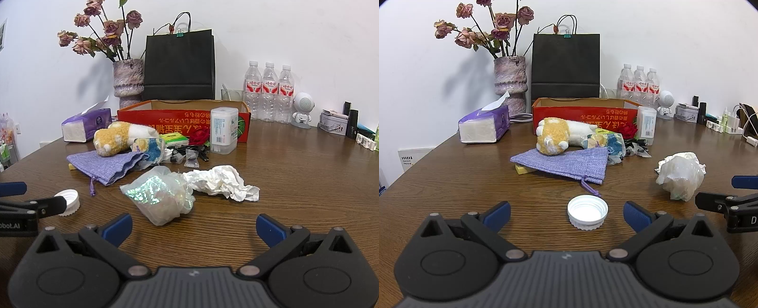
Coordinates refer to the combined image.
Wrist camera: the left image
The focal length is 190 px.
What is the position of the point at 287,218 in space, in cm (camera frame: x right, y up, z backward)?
(11.2, -7.2, -18.7)

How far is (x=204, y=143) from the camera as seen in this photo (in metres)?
0.378

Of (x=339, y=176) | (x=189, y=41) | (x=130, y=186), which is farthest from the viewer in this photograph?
(x=189, y=41)

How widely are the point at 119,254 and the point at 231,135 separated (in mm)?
323

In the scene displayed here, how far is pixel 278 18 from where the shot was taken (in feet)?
1.773

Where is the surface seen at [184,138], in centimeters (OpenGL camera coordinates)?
(-1.1, 3.3, -39.2)

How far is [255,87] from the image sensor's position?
625mm

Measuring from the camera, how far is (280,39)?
57.7cm

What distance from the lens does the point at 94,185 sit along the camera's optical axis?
10.27 inches

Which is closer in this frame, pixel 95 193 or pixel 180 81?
pixel 95 193

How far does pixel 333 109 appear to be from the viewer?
0.612 m

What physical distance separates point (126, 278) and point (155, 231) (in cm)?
13.6

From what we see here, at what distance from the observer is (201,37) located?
1.823 feet

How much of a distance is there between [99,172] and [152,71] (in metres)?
0.495

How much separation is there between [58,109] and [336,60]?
145.0cm

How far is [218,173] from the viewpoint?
222mm

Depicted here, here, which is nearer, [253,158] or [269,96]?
[253,158]
